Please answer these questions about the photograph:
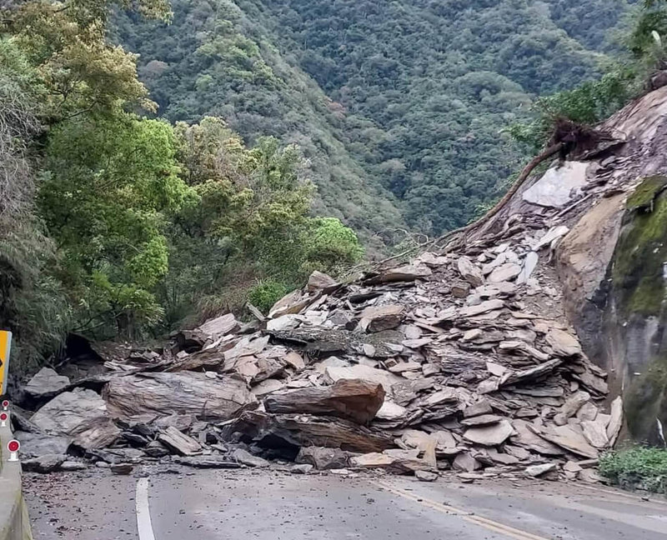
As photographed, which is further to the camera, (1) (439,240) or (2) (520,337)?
(1) (439,240)

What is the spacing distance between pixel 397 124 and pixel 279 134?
799 inches

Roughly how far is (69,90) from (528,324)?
1333 cm

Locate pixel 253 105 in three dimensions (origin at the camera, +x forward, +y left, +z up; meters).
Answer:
(54.41, 5.96, 12.19)

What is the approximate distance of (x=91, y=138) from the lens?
1983 centimetres

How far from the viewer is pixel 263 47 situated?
217ft

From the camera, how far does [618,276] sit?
14.8m

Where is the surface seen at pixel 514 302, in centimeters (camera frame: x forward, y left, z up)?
(1697, -419, -74)

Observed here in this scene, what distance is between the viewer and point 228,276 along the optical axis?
3447 cm

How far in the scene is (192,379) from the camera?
14938mm

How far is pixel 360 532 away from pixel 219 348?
11652 mm

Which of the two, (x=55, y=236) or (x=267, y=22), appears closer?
(x=55, y=236)

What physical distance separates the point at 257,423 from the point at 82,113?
11571 millimetres

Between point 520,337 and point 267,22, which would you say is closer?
point 520,337

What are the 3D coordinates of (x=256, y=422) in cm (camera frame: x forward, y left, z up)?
(1258, 132, -262)

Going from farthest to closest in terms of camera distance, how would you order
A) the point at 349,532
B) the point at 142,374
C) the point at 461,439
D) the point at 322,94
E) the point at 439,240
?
the point at 322,94 → the point at 439,240 → the point at 142,374 → the point at 461,439 → the point at 349,532

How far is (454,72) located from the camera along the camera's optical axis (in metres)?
77.7

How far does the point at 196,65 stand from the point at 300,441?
165 feet

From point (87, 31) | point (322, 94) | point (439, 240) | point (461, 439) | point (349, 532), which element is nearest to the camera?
point (349, 532)

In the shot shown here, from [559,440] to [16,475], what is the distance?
9457mm

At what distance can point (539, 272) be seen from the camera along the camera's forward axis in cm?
1789

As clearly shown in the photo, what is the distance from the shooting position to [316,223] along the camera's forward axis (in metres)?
37.4

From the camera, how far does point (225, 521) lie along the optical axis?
24.2 feet
